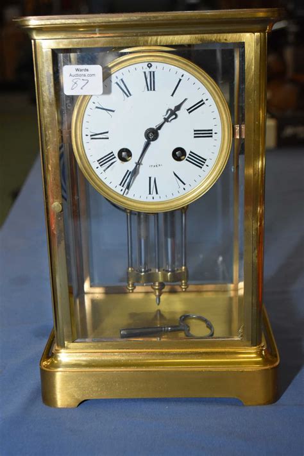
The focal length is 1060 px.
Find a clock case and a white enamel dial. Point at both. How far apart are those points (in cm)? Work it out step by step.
Clock case: at (88, 214), depth ≈ 78.0 cm
White enamel dial: at (152, 132), depth ≈ 70.1 cm
Difference in the image plane ≈ 7.1 cm
Depth difference = 78.0 - 70.1 = 7.9 cm
Straight-line distance = sqrt(difference in the image plane^2 + depth difference^2) = sqrt(7.1^2 + 7.9^2) = 10.6 cm
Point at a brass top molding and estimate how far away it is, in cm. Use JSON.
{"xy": [151, 24], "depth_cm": 66.8}
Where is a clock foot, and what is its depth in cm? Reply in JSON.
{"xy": [161, 371], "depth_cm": 72.3}
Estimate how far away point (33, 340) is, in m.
0.828
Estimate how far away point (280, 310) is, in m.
0.872
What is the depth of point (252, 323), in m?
0.729
